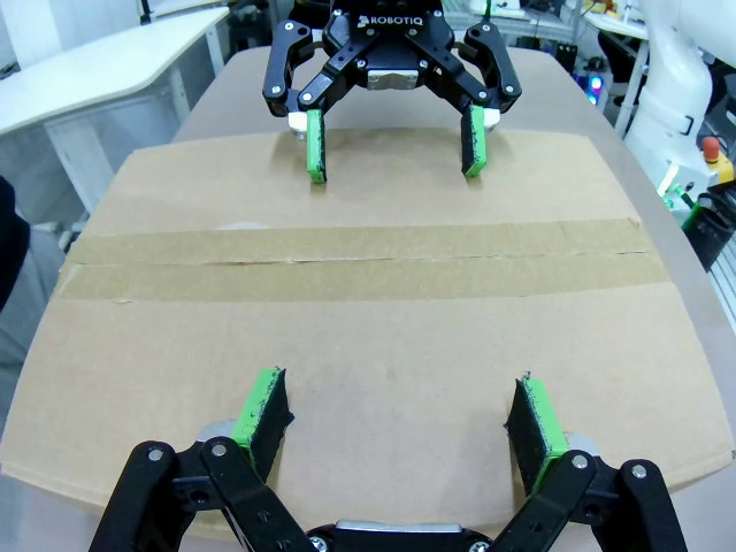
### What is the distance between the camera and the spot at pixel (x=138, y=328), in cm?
17.8 centimetres.

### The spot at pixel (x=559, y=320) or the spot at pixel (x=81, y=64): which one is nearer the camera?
The spot at pixel (x=559, y=320).

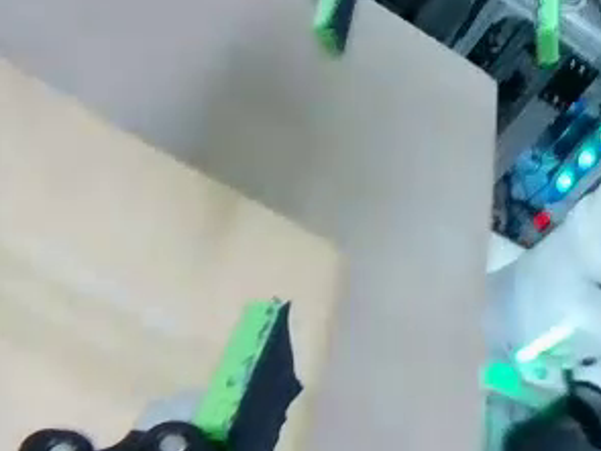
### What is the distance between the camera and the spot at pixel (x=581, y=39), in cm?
157.3 centimetres.

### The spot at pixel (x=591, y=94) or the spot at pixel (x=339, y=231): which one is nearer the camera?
The spot at pixel (x=339, y=231).

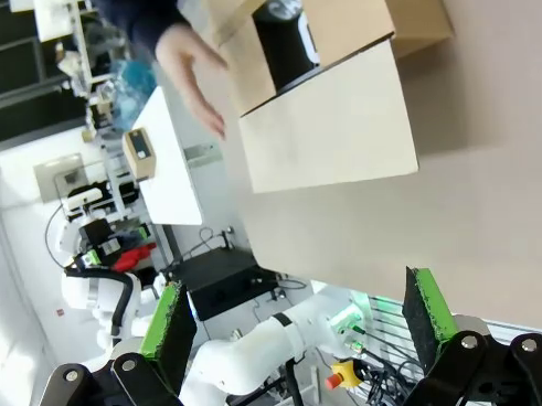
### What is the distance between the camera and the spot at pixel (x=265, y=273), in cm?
281.8 centimetres.

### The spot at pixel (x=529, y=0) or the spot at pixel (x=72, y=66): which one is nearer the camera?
The spot at pixel (x=529, y=0).

